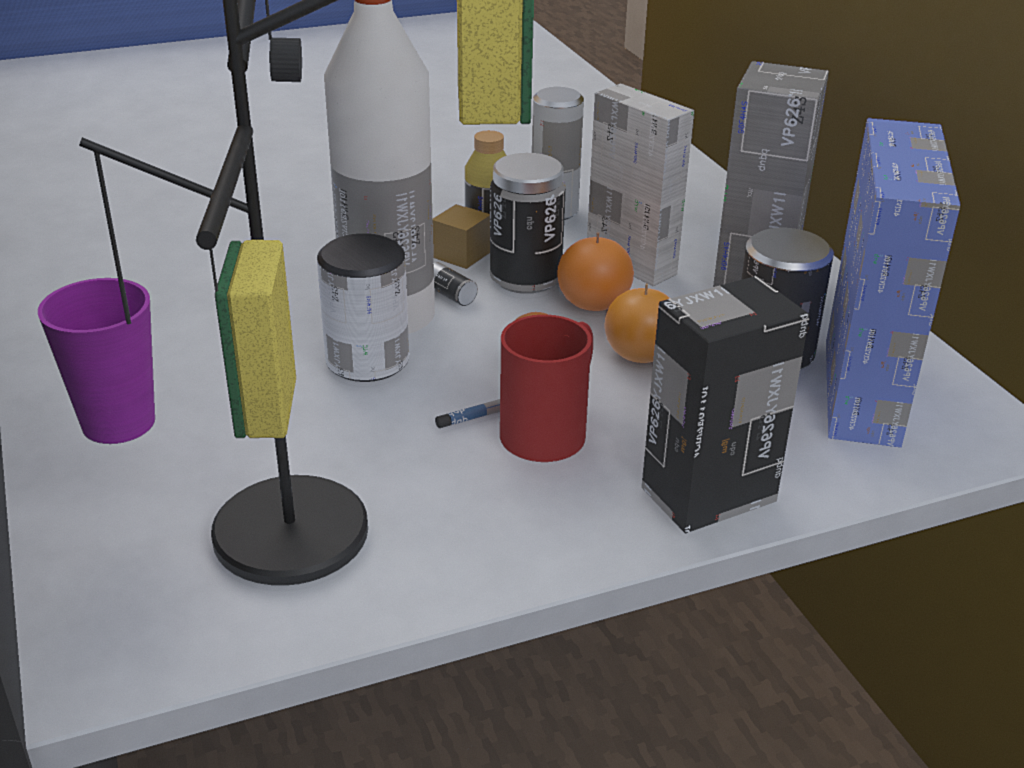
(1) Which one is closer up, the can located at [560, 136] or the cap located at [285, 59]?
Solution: the cap
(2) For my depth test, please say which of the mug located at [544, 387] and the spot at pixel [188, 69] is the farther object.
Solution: the spot at pixel [188, 69]
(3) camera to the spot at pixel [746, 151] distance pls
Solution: 1107 millimeters
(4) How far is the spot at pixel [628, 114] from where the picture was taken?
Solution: 1141 millimeters
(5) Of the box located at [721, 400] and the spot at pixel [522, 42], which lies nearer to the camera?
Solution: the spot at pixel [522, 42]
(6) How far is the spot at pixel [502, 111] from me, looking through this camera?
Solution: 664 millimeters
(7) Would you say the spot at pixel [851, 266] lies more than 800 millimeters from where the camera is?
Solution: yes
